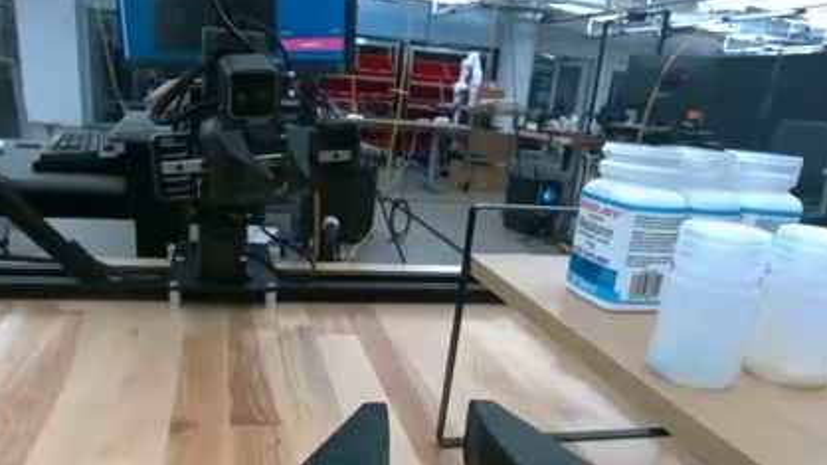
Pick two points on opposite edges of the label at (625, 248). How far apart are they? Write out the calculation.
Real size: about 4.9 cm
Edges: (616, 304), (632, 208)
Apparent size = sqrt((632 - 616)^2 + (304 - 208)^2) = 97 px
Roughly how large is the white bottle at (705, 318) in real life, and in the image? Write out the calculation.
Real size: about 6.3 cm
Edges: (692, 384), (725, 223)
Apparent size = sqrt((725 - 692)^2 + (384 - 223)^2) = 164 px
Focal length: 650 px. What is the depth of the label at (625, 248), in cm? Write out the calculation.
Distance from the camera = focal length * real size / apparent size = 650 * 4.9 / 97 = 32.8 cm
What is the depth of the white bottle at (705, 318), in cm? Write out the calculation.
Distance from the camera = focal length * real size / apparent size = 650 * 6.3 / 164 = 25.0 cm
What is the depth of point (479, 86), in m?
4.01
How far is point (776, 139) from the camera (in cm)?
305.5
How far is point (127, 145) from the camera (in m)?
1.03
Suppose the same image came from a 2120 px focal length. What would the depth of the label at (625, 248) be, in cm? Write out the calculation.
Distance from the camera = focal length * real size / apparent size = 2120 * 4.9 / 97 = 107.1 cm
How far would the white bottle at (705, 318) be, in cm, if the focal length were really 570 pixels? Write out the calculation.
Distance from the camera = focal length * real size / apparent size = 570 * 6.3 / 164 = 21.9 cm
